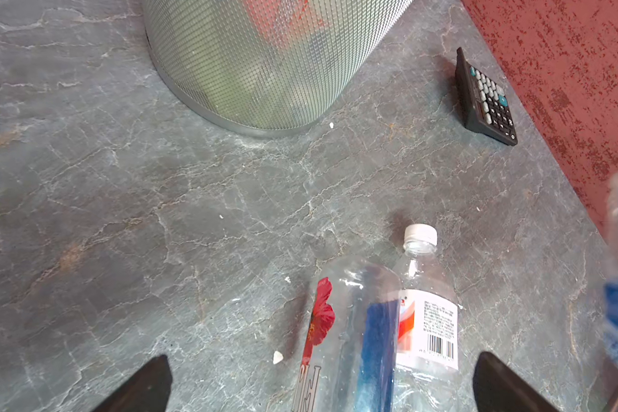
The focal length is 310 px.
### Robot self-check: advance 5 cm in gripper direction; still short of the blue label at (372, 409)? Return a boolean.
true

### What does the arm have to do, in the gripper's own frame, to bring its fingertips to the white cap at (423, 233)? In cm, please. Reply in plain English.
The hand-frame displacement from the fingertips to the white cap at (423, 233) is 10.5 cm to the right, 8.2 cm down and 19.8 cm forward.

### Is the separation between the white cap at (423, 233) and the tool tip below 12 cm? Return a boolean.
false

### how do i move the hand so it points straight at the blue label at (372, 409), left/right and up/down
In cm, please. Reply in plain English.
3.6 cm to the right and 13.0 cm down to line up with the blue label at (372, 409).

